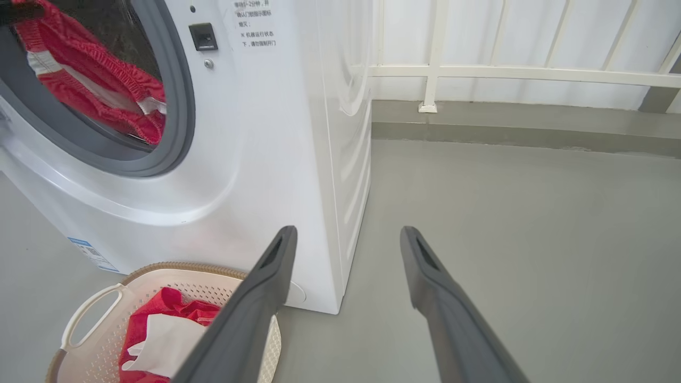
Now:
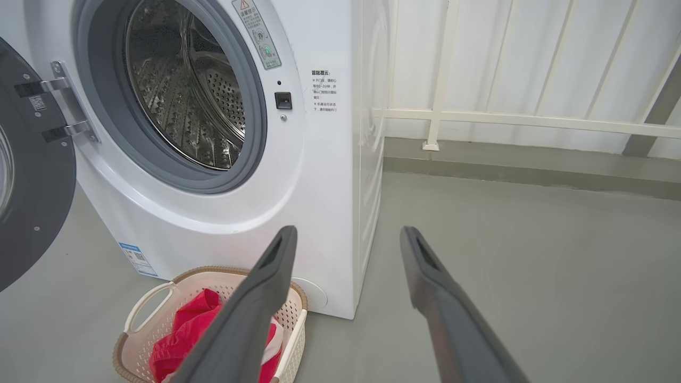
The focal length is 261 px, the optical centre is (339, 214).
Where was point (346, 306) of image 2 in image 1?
[327, 299]
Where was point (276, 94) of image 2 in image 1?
[192, 29]
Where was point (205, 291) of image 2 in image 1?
[164, 290]
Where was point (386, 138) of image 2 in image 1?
[376, 101]
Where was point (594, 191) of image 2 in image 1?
[608, 152]
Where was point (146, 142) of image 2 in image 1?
[65, 116]
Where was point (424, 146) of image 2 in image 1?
[421, 107]
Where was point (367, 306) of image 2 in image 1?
[355, 295]
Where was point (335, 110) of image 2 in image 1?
[274, 43]
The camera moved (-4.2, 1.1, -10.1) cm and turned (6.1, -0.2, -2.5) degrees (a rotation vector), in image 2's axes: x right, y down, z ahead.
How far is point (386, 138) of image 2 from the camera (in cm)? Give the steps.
Match in image 1: (376, 101)
Lens distortion: small
With the camera's turn undone = (376, 101) rotated by (-6.1, 0.2, 2.5) degrees = (380, 134)
Shift in x = 380 - 386 = -6 px, too small to triangulate
Depth by eye: about 138.2 cm
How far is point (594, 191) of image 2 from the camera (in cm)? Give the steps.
Match in image 1: (608, 152)
Lens distortion: too large to triangulate
Depth by eye: about 102.4 cm
